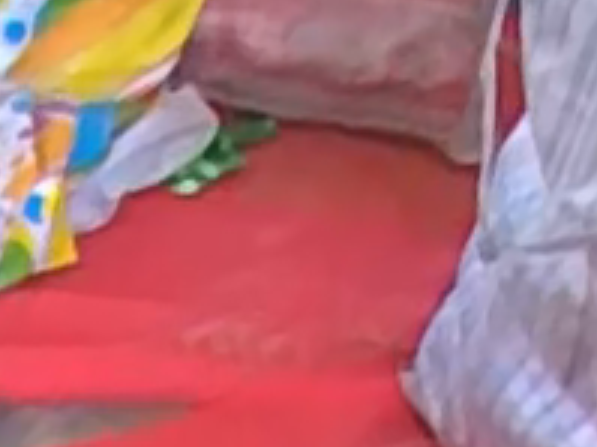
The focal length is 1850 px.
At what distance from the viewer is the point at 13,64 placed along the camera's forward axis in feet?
5.867

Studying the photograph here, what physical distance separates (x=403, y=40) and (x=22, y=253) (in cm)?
48.9

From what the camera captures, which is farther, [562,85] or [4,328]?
[4,328]

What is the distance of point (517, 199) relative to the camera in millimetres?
1315

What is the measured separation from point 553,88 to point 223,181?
0.713 meters

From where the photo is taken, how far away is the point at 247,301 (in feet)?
5.150

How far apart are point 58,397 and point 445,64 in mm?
549

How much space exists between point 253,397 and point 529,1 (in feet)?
1.592

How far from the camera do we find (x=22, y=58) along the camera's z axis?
5.890 feet

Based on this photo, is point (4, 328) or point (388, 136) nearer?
point (4, 328)

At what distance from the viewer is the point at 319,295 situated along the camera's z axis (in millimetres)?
1570

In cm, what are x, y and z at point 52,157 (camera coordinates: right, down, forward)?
(-19.7, -5.2, 147.2)

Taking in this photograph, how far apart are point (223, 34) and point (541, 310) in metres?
0.747

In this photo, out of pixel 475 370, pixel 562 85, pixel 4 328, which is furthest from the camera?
pixel 4 328

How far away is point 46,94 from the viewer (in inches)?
68.60

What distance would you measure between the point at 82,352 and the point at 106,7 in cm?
57.6

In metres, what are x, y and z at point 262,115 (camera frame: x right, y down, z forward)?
(-0.037, -0.111, 1.904)

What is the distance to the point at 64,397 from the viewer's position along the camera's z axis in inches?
56.96

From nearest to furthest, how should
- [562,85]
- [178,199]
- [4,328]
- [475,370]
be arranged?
1. [562,85]
2. [475,370]
3. [4,328]
4. [178,199]

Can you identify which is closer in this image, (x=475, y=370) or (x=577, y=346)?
(x=577, y=346)

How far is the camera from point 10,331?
150.2cm

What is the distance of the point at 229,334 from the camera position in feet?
5.119

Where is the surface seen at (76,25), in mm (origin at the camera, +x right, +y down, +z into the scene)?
(-235, -211, 1950)
